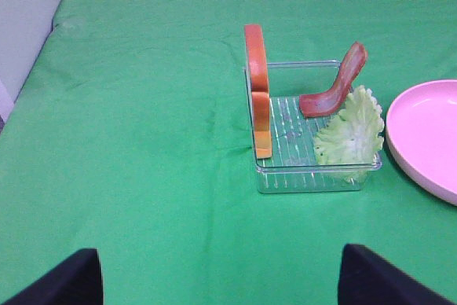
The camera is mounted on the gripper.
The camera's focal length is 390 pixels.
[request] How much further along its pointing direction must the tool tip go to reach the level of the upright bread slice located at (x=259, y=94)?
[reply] About 30.2 cm.
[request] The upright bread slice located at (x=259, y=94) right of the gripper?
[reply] Yes.
